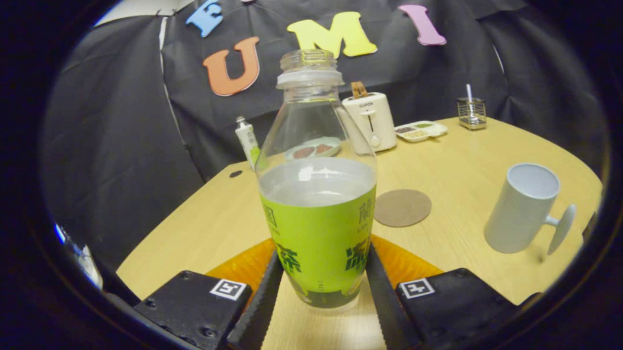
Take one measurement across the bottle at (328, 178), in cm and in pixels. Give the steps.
True size ≈ 5.9 cm
Edges: (258, 178), (376, 178)
Apparent size = 376 - 258 = 118 px
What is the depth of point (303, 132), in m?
0.087
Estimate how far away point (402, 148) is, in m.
0.514
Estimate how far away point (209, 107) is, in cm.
72.0
